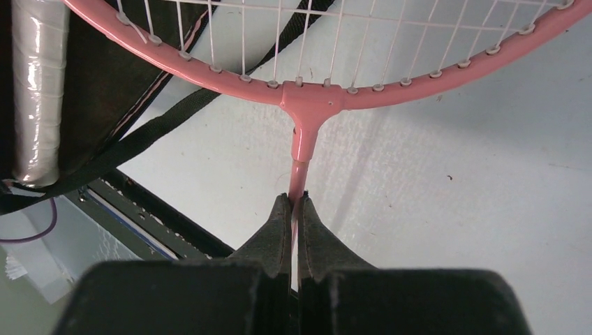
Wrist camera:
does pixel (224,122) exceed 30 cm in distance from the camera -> no
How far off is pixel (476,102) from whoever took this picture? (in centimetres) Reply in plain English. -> Pixel (476,102) has a depth from the camera of 14.8 cm.
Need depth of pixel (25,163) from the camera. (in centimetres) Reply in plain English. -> Measured from the camera, pixel (25,163) is 21.4 cm away.
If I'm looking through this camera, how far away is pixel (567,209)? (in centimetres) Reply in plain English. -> Pixel (567,209) appears at a camera distance of 14.8 cm.
